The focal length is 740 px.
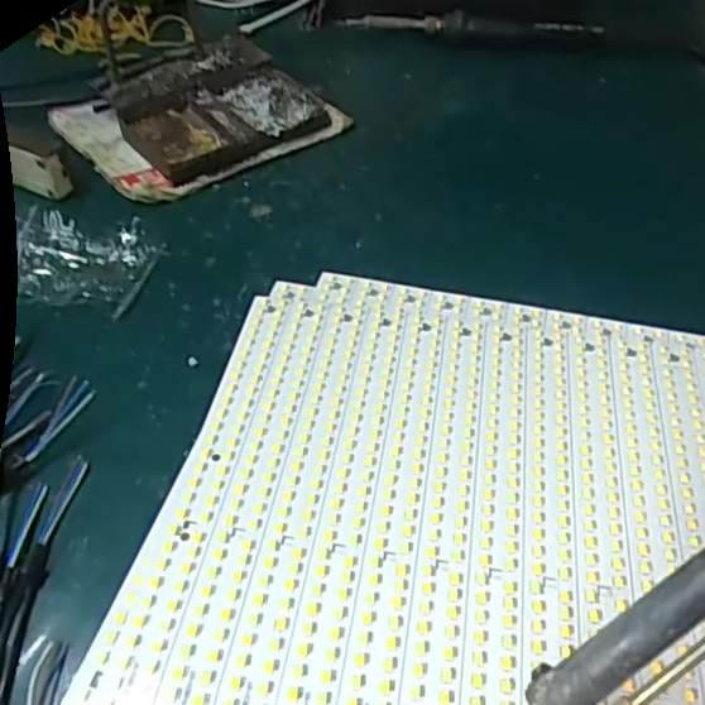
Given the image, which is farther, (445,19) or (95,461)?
(445,19)

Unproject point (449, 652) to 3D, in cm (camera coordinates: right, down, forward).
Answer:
(3.0, 9.4, 23.4)

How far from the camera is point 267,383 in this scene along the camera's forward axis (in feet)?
1.029

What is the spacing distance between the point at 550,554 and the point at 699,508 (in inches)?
2.37

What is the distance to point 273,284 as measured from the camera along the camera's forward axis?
35.9 cm

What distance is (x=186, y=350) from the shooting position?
0.331 meters

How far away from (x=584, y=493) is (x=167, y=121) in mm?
318

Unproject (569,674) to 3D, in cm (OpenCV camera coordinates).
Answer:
(5.4, 8.1, 18.7)

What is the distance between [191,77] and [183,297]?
174mm

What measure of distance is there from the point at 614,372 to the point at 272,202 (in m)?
0.202

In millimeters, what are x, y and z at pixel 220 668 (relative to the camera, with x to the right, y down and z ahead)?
(-41, 98, 230)

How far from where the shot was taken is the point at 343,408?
305mm

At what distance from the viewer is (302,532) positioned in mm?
264

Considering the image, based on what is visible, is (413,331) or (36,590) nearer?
(36,590)

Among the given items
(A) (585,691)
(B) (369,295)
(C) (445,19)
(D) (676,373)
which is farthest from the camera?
(C) (445,19)

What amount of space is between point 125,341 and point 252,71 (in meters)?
0.227

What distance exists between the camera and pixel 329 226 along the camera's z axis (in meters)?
0.393

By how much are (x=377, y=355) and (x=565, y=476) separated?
0.094m

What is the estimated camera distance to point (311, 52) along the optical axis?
0.540 m

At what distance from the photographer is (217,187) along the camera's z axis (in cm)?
41.4

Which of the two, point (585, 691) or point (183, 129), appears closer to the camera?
point (585, 691)

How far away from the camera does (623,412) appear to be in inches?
11.94

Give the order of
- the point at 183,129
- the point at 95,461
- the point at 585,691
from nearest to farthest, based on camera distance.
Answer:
the point at 585,691 < the point at 95,461 < the point at 183,129
